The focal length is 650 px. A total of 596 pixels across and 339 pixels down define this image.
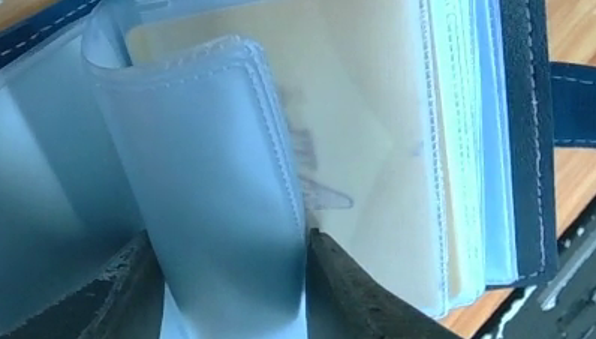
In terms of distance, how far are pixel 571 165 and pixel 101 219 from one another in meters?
0.210

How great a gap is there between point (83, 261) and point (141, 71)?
0.046 m

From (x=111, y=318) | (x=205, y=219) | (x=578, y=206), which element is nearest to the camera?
(x=111, y=318)

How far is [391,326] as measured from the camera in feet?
0.306

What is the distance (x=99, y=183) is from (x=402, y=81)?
0.213 ft

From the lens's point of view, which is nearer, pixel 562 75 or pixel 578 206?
pixel 562 75

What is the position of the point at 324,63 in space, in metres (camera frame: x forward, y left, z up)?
(0.125, -0.005, 0.020)

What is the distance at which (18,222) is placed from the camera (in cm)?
12.4

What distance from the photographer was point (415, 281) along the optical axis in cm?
15.0

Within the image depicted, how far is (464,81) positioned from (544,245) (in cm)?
4.7

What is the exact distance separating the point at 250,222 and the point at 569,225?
213 millimetres

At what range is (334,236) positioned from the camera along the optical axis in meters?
0.145

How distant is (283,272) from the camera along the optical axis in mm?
136

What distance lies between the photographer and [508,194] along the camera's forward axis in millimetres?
144

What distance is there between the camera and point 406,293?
0.152 m

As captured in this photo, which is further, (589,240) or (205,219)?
(589,240)

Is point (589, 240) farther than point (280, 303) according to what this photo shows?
Yes

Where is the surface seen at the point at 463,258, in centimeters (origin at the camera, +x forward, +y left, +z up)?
(14.9, -3.7, -2.0)

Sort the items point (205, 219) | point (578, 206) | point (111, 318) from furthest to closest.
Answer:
point (578, 206), point (205, 219), point (111, 318)

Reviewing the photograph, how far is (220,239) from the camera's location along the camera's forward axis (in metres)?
0.127

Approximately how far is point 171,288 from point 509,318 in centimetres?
19.0

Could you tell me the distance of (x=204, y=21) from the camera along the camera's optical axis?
0.401ft

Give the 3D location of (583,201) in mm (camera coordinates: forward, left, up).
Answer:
(296, -124, -14)
